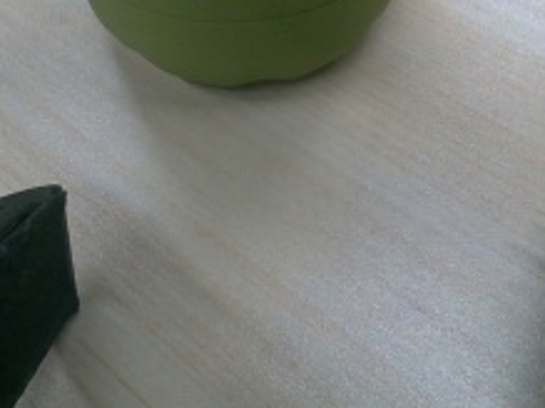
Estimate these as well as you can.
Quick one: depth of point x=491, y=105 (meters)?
0.114 m
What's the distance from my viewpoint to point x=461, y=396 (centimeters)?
9.2 cm
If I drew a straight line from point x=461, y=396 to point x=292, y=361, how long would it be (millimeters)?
29 mm
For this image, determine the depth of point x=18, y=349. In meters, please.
0.072 m
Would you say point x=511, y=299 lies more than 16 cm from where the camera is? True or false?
False
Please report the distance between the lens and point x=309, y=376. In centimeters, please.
9.4 cm
